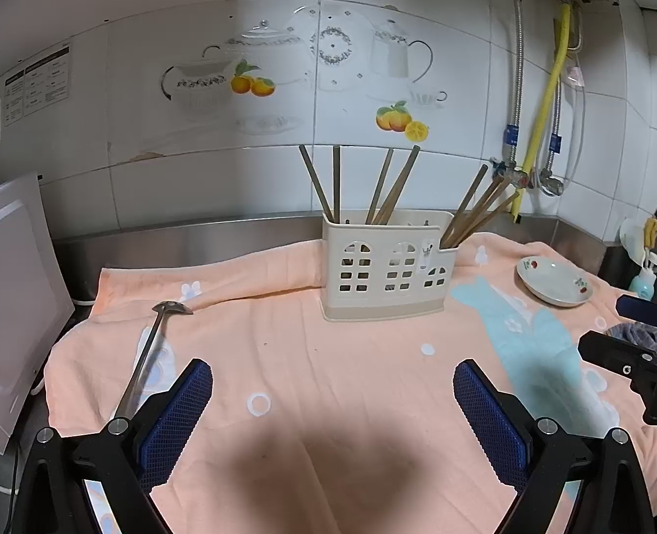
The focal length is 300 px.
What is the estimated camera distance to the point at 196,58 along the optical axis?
326 millimetres

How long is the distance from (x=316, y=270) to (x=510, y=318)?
0.33m

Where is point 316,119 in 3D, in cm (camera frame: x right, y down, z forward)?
(-1.9, -22.3, 41.8)

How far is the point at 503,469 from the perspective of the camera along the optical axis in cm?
6.1

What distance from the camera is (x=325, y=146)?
441mm

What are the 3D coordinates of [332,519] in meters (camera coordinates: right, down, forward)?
(0.002, 0.201, 0.177)

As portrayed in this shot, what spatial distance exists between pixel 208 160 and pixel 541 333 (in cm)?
58.8

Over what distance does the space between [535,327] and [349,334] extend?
31.4 centimetres

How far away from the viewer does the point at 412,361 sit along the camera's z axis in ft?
1.14

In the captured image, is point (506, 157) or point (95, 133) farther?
point (506, 157)

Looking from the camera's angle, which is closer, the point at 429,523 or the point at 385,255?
the point at 429,523

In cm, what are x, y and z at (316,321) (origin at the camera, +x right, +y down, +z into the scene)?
(-1.7, 7.5, 41.2)

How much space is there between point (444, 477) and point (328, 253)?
0.935 ft

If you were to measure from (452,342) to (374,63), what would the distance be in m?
0.43

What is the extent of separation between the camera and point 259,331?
15.10 inches

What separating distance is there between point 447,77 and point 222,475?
631 millimetres

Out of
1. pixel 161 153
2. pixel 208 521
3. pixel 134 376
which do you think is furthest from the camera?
pixel 161 153

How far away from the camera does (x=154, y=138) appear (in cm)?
36.6

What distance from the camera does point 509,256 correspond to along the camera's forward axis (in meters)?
0.57

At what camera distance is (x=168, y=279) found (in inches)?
17.14

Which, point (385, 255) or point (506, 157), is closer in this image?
point (385, 255)

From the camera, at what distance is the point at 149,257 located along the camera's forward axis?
41.9 centimetres

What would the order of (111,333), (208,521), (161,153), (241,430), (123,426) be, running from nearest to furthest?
1. (123,426)
2. (208,521)
3. (241,430)
4. (111,333)
5. (161,153)
